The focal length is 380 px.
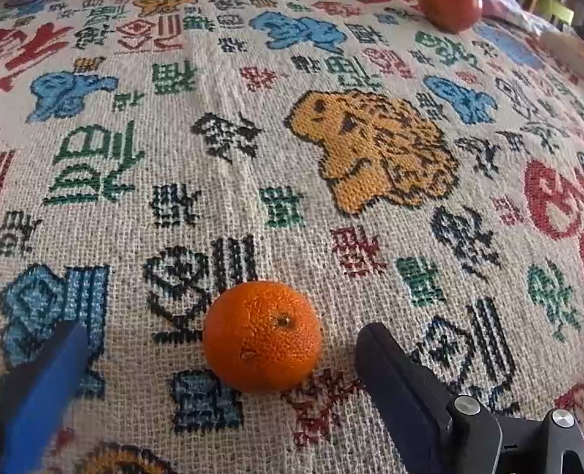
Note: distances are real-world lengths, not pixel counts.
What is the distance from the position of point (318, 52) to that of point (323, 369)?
207 millimetres

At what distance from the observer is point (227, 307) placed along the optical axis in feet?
0.322

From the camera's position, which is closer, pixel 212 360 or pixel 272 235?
pixel 212 360

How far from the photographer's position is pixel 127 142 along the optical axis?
16.3 cm

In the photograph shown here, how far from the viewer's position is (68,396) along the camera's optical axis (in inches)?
3.24

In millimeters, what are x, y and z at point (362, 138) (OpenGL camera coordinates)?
(37, 49, -184)

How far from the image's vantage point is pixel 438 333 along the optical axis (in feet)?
0.422

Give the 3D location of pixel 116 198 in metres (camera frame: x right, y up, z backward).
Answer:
(-0.072, 0.016, -0.142)

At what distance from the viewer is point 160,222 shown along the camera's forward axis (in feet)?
0.457

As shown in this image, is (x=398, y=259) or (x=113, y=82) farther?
(x=113, y=82)

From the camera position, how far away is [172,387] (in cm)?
10.5

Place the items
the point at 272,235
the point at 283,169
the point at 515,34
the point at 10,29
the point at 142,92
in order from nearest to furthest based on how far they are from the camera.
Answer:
1. the point at 272,235
2. the point at 283,169
3. the point at 142,92
4. the point at 10,29
5. the point at 515,34

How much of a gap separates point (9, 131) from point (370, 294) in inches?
7.78

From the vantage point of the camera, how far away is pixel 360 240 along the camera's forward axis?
0.488ft

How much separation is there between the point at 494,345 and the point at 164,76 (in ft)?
0.710

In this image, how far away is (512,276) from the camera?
150 millimetres

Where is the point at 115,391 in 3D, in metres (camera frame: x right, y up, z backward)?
(-0.052, -0.048, -0.100)

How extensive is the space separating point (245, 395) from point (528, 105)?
0.997 feet

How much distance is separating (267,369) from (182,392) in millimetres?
32

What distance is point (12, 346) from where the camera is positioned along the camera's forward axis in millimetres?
99

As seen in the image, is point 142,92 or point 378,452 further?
point 142,92

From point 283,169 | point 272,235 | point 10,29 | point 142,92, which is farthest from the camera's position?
point 10,29

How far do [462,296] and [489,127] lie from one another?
0.137m
